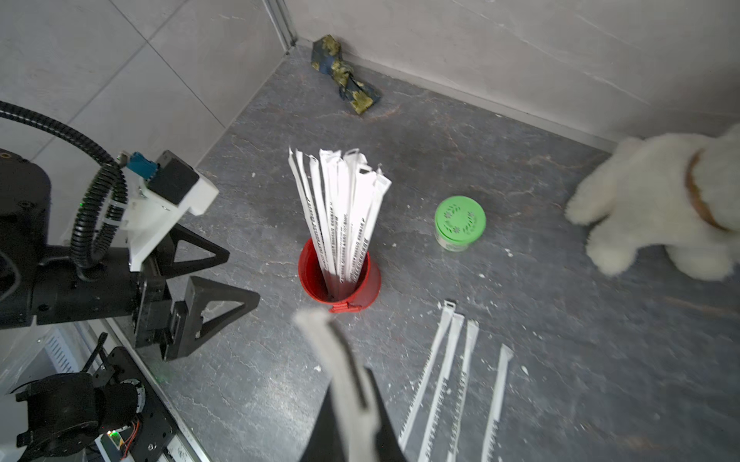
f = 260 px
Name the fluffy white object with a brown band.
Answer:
A stuffed toy animal
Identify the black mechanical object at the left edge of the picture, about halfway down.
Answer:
A robot arm with a gripper
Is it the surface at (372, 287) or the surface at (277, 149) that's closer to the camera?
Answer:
surface at (372, 287)
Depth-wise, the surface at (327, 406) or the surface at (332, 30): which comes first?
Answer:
surface at (327, 406)
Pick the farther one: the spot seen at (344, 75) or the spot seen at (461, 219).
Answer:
spot seen at (344, 75)
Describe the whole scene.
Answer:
A grey, marble-like surface holds a red cup full of paper-wrapped sticks, with more of them lying on the surface nearby. A small container with a green lid, a fluffy white plush toy and a crumpled dark and yellow item sit around it. A black robot arm with a gripper reaches in from the left, and another gripper holding a blurry white strip is at the bottom.
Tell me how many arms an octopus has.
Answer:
An octopus has eight arms.
